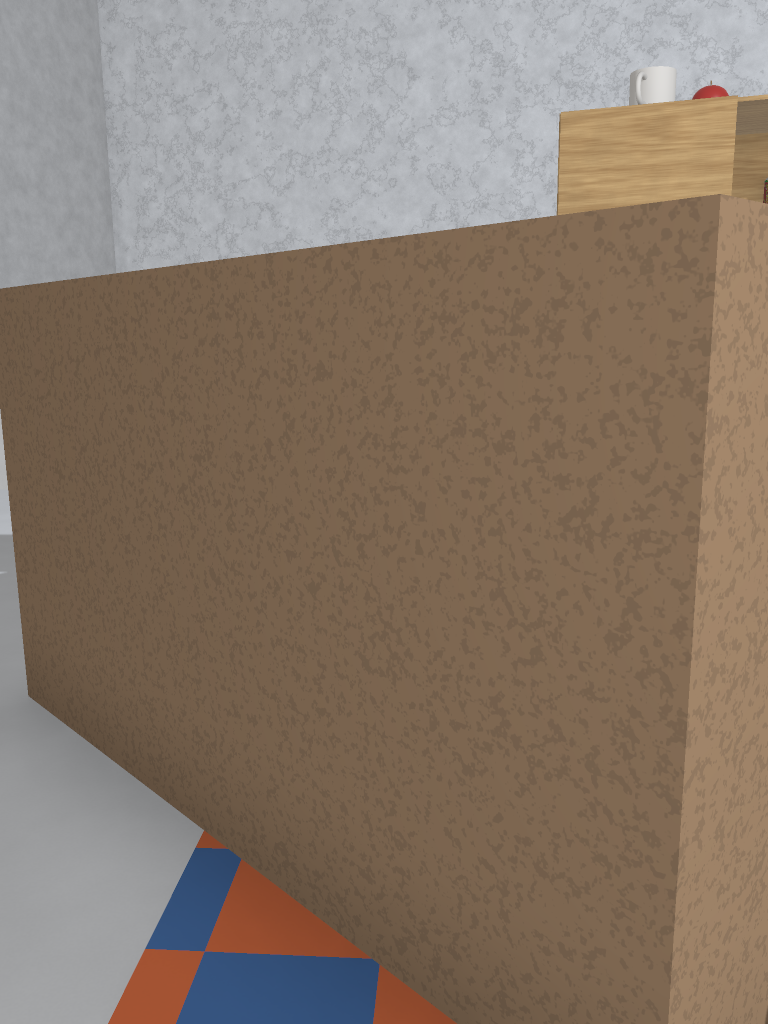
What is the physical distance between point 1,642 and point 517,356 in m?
0.374

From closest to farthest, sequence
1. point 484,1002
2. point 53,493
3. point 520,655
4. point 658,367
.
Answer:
point 658,367 < point 520,655 < point 484,1002 < point 53,493

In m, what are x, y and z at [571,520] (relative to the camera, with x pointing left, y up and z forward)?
(-0.033, -0.001, 0.151)

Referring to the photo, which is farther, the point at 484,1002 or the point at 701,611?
the point at 484,1002

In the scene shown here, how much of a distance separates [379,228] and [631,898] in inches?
137.82

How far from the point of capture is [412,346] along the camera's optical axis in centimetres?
17.4

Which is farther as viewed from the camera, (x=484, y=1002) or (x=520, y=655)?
(x=484, y=1002)

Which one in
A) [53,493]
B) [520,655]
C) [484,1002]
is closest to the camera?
[520,655]

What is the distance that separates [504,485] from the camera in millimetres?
161

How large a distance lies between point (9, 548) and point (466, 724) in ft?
1.804

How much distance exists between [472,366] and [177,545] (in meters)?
0.128

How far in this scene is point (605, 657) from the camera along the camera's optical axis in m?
0.150

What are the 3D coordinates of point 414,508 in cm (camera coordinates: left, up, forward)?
(-0.6, 0.1, 18.0)

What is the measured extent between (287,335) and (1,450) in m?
0.838

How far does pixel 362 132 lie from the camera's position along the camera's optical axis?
11.132 ft

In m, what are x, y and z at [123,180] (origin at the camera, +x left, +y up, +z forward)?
(1.138, 1.448, 3.786)

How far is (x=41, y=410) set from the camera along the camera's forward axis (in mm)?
319

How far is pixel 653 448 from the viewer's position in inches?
5.42

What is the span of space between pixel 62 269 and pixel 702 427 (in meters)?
3.820

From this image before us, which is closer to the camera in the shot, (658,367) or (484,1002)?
(658,367)

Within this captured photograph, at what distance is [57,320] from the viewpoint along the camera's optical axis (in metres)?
0.297

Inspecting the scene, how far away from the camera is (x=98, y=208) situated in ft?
12.297

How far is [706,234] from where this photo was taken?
0.126m
